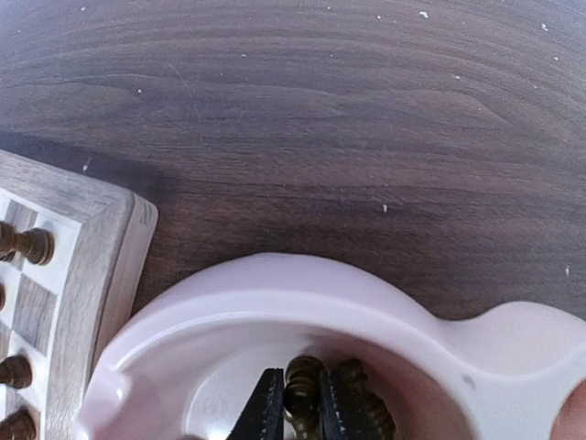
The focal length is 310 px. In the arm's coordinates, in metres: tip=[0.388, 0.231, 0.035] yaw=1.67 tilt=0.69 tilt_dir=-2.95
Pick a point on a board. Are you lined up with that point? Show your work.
Board: pixel (68, 304)
Spot straight below the gripper: (302, 384)
Gap right in the picture ≈ -0.097 m
Gap up in the picture ≈ 0.021 m
Picture right, in the arm's axes = (cos(yaw), sin(yaw)) = (cos(1.67), sin(1.67)) = (-0.099, 0.995)
Picture up, in the arm's axes = (-sin(yaw), cos(yaw)) = (-0.995, -0.099)
Move = gap right · picture right + gap up · picture up = -0.097 · (-0.099, 0.995) + 0.021 · (-0.995, -0.099) = (-0.011, -0.099) m
Goal = tip + move = (0.388, 0.231) + (-0.011, -0.099) = (0.377, 0.132) m
Distance to move = √((-0.011)² + (-0.099)²) = 0.100 m
Lined up (within 0.02 m)? 0.100 ≥ 0.02, so no
